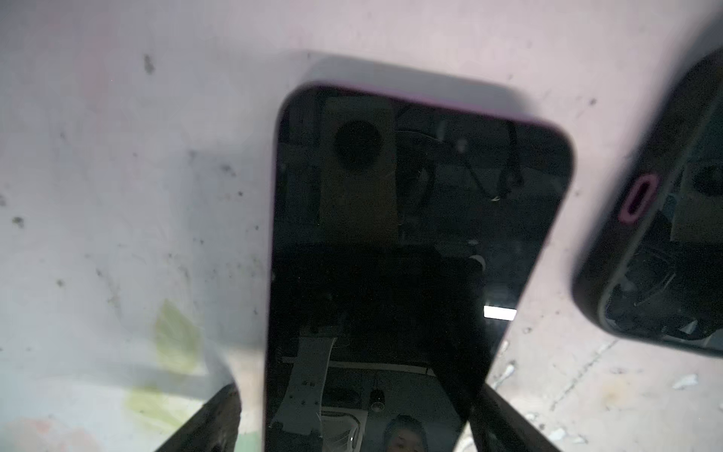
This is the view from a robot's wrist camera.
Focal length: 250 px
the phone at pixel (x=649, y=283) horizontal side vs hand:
right
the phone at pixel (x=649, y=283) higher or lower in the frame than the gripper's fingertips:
higher
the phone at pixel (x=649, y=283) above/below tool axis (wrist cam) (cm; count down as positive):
-4.8
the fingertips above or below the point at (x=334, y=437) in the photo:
above
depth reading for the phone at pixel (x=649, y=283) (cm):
7.0
